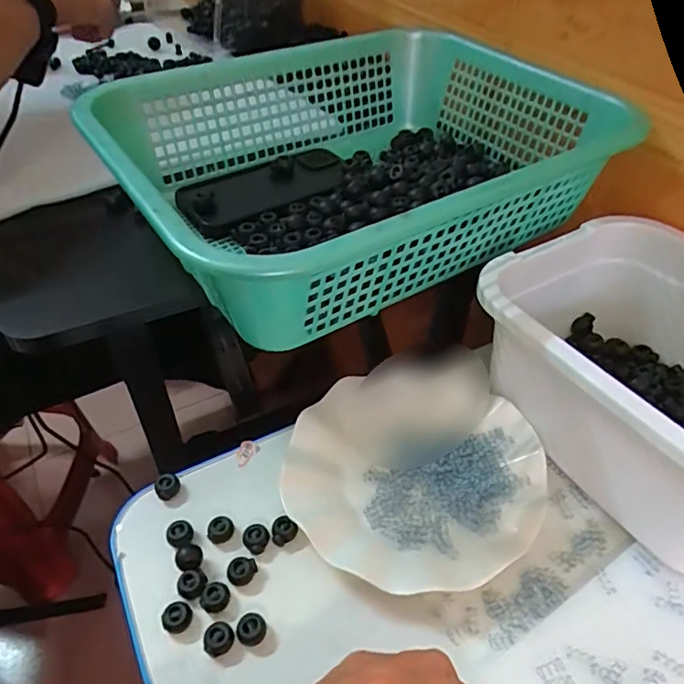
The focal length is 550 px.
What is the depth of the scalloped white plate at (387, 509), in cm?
40.5
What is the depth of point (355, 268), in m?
0.408
